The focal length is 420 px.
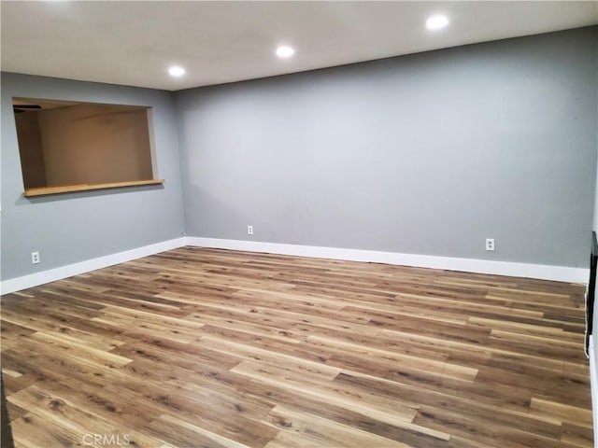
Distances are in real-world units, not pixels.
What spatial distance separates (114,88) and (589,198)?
16.8 ft

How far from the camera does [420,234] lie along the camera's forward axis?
4.42 m

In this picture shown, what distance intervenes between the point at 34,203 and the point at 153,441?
137 inches

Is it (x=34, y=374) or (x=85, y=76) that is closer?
(x=34, y=374)

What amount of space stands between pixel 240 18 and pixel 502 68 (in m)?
2.43

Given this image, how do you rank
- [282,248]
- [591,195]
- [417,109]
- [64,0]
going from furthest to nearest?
[282,248] > [417,109] > [591,195] > [64,0]

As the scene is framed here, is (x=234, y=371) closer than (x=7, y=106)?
Yes

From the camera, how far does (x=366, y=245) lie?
4.77 metres

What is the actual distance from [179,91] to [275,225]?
91.0 inches

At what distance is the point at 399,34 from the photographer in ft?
11.2

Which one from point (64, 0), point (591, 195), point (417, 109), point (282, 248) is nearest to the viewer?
point (64, 0)

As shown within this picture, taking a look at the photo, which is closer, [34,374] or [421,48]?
[34,374]

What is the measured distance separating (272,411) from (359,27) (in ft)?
8.98

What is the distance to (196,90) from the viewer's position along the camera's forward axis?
564 cm

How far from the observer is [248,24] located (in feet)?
9.79

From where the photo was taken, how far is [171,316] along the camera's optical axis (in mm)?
3410

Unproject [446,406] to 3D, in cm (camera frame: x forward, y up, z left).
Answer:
(206, -89, -72)

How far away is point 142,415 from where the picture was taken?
6.87 feet

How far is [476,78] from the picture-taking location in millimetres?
3926

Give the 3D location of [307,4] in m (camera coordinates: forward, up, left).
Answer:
(2.65, 1.38, -0.06)

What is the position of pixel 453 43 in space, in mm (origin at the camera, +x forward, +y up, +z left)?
(3824, 1639, -1401)

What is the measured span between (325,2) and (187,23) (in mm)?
967

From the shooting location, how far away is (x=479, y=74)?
3.91 meters
